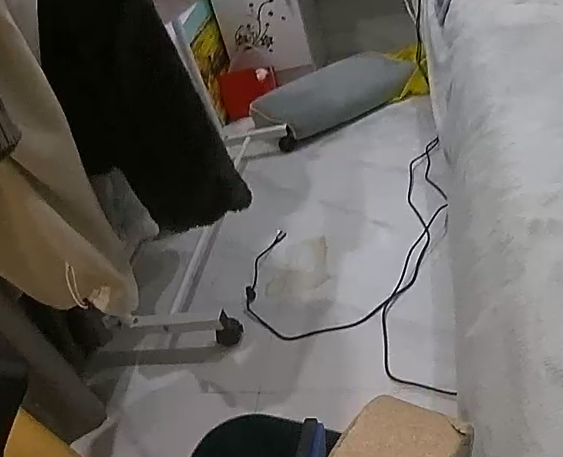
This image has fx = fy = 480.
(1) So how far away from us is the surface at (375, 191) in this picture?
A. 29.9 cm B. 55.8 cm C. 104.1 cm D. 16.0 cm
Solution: C. 104.1 cm
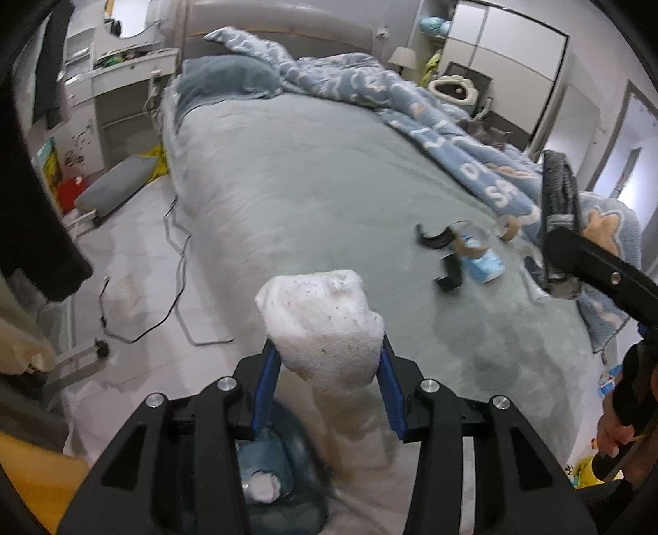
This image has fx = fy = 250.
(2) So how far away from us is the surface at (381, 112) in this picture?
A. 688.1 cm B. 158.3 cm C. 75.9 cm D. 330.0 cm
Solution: C. 75.9 cm
